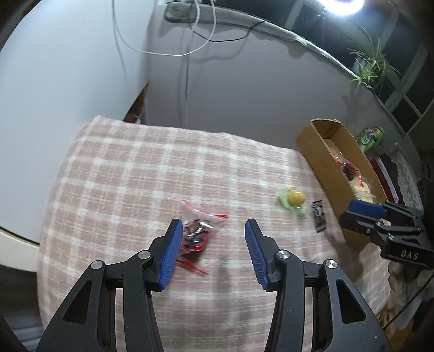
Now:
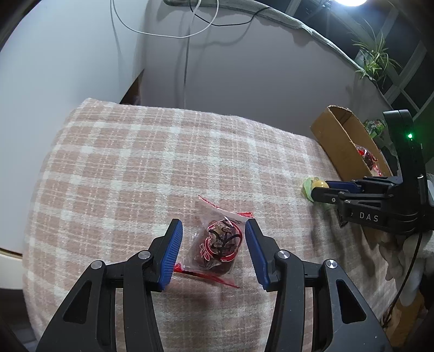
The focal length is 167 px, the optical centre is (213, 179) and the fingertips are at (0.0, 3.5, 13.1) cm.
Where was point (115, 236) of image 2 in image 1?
[120, 229]
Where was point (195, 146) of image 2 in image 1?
[184, 161]
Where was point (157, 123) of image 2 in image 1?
[155, 141]
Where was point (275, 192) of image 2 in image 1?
[250, 199]
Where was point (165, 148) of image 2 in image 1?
[161, 162]
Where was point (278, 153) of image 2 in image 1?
[258, 165]
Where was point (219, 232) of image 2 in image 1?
[192, 229]
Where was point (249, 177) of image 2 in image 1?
[227, 186]
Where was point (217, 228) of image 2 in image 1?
[191, 224]
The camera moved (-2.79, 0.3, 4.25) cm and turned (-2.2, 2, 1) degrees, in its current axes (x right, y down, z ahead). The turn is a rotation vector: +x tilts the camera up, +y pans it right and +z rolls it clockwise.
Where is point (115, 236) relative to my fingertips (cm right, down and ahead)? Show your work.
Match in image 1: (120, 229)
Lens distortion: too large to triangulate
Depth ≈ 11.9 cm
Right of the camera ≈ -8.4 cm
Down from the camera ≈ 4.9 cm
From the fingertips = (right, down, depth) − fingertips = (-8.4, 4.9, 11.9) − (0.0, 3.5, 13.1) = (-8.4, 1.4, -1.2) cm
If I closed now, would that point be between the fingertips? no
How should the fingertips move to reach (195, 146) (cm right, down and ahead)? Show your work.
Match in image 1: (184, 161)
Lens distortion: small
With the camera's turn undone = (184, 161) rotated by (2.2, -2, -1) degrees = (177, 155)
Disparity in x = 177 − 195 = -18 px
Pixels from centre = 177 − 213 = -36 px
Depth = (focal length × move right − pixels from centre × move ahead) ÷ disparity = (167 × (-2.79) − (-36) × 4.25) ÷ (-18) = (-465.93 − (-153)) ÷ (-18) = -312.93 ÷ (-18) = 17.4 cm
Right of the camera = (x − centre x) × depth ÷ focal length = (195 − 213) × 17.4 ÷ 167 = -1.9 cm
Down from the camera = (y − centre y) × depth ÷ focal length = (146 − 179) × 17.4 ÷ 167 = -3.4 cm
From the fingertips = (right, down, depth) − fingertips = (-1.9, -3.4, 17.4) − (0.0, 3.5, 13.1) = (-1.9, -6.9, 4.3) cm
If I closed now, would that point be between the fingertips? no
